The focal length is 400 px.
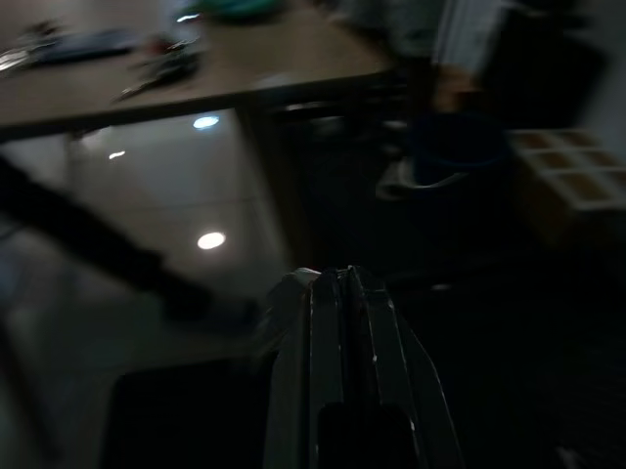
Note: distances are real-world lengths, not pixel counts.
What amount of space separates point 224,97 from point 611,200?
3.081 feet

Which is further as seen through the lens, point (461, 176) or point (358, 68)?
point (461, 176)

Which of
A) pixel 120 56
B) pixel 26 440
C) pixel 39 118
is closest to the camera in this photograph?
pixel 39 118

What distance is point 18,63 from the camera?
1.417ft

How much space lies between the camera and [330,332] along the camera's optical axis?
79 millimetres

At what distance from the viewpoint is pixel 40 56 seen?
0.438 metres

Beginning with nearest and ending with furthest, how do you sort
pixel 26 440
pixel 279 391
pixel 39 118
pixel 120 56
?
pixel 279 391 → pixel 39 118 → pixel 120 56 → pixel 26 440

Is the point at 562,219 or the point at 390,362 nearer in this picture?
the point at 390,362

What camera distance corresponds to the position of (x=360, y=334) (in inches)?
3.22

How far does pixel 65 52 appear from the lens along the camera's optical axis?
0.446m

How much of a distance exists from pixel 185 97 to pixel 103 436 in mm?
787

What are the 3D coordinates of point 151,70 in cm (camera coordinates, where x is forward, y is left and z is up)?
(40.2, 16.7, 16.5)

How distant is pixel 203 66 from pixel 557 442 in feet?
3.110

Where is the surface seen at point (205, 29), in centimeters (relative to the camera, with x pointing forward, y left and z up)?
(51.9, 14.5, 26.6)

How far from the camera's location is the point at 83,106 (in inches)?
14.27

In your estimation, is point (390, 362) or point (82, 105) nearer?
point (390, 362)

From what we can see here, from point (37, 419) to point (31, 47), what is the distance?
69.3 cm

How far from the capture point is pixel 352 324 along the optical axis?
8.8cm

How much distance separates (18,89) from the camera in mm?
391

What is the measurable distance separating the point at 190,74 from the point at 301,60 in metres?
0.120

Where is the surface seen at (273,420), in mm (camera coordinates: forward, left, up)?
(67, 7, -31)

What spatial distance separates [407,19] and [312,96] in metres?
0.788

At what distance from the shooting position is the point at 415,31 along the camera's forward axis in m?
1.041
